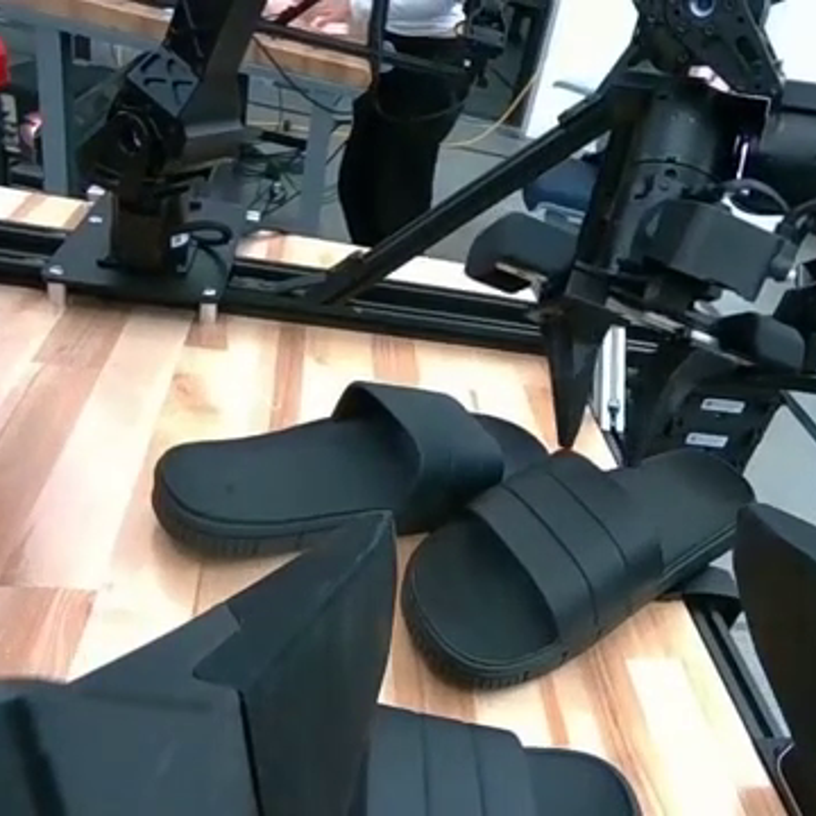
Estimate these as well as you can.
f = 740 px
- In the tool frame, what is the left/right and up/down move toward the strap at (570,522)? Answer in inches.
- Aligning the claw with the strap at (570,522) in the gripper's own frame takes 0.9 inches to the right and 5.3 inches down.
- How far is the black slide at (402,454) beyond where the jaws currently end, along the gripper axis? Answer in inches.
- Roughly 11.7 inches.
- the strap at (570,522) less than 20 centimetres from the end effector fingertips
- No
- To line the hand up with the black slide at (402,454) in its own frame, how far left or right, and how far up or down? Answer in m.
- It's 0.072 metres to the left and 0.112 metres down in the gripper's frame.
